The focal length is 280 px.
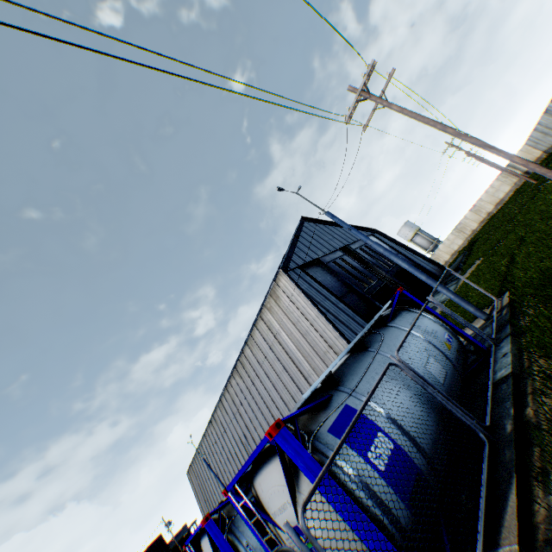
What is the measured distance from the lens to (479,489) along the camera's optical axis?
4.16 meters

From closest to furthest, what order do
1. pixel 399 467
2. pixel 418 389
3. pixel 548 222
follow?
pixel 399 467, pixel 418 389, pixel 548 222

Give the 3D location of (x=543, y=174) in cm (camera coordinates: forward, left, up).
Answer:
(895, -868, 328)

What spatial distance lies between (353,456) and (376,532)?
0.98 meters

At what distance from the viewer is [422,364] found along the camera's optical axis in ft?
21.2

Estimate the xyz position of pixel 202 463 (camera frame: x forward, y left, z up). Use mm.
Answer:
(42812, 11439, -29099)

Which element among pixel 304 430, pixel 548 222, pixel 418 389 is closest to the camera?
pixel 304 430

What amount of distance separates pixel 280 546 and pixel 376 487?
1789 millimetres

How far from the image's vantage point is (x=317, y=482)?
342 cm

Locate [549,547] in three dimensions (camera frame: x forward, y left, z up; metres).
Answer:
(3.21, -3.19, -3.16)

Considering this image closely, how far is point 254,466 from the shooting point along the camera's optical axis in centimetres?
511

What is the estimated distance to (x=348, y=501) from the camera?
366 cm

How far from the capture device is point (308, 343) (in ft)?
71.4

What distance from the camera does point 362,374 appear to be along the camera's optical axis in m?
5.80

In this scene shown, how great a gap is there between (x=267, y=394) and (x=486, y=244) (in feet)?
81.2

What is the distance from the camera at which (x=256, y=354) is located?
90.4ft

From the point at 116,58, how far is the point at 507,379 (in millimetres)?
9069

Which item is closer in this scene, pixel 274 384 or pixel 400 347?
pixel 400 347

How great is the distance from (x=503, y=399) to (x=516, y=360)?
1640mm

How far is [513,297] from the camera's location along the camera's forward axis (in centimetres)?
934

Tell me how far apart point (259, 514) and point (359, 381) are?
2.99 metres

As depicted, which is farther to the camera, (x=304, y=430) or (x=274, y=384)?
(x=274, y=384)

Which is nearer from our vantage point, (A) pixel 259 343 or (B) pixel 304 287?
(B) pixel 304 287
